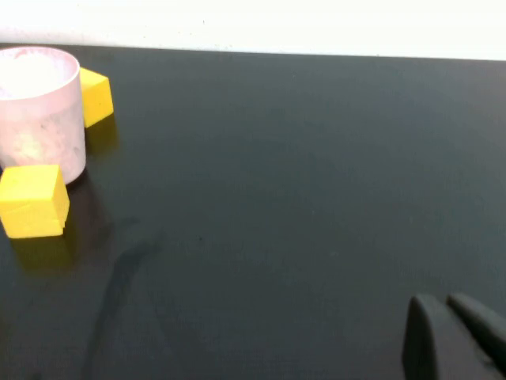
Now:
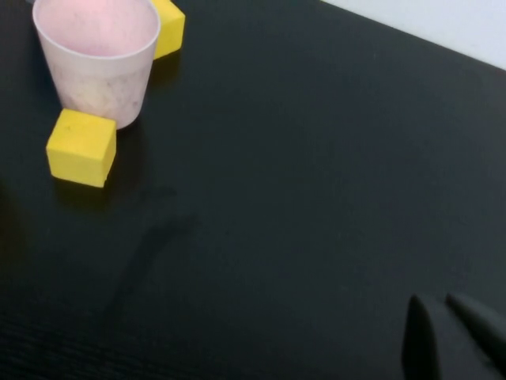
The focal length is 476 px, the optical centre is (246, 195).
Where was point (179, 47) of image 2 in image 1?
[112, 111]
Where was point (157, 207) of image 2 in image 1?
[124, 236]
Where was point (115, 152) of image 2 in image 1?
[69, 202]
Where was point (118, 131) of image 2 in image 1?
[66, 184]
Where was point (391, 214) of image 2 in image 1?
[359, 183]
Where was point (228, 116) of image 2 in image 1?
[174, 149]
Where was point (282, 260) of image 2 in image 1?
[267, 246]
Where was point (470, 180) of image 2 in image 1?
[421, 140]
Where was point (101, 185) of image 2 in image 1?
[60, 232]
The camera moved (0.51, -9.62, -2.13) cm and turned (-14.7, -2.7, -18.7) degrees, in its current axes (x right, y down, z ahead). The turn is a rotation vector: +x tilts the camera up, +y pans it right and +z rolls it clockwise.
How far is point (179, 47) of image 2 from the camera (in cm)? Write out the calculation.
Match in image 1: (112, 111)
Lens distortion: small
Corrected for the turn = (112, 111) rotated by (14.7, 2.7, 18.7) degrees = (182, -60)
Shift in y = -60 - 47 = -107 px
Pixels from centre = -60 - 195 = -255 px
Depth = (focal length * move down - pixels from centre * move ahead) / shift = (476 * (-9.62) - (-255) * (-2.13)) / (-107) = (-4579.12 - 543.15) / (-107) = -5122.27 / (-107) = 47.9 cm
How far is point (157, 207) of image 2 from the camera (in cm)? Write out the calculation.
Match in image 1: (124, 236)
Lens distortion: small
Corrected for the turn = (124, 236) rotated by (14.7, 2.7, 18.7) degrees = (158, 77)
Shift in y = 77 - 207 = -130 px
Pixels from centre = 77 - 195 = -118 px
Depth = (focal length * move down - pixels from centre * move ahead) / shift = (476 * (-9.62) - (-118) * (-2.13)) / (-130) = (-4579.12 - 251.34) / (-130) = -4830.46 / (-130) = 37.2 cm
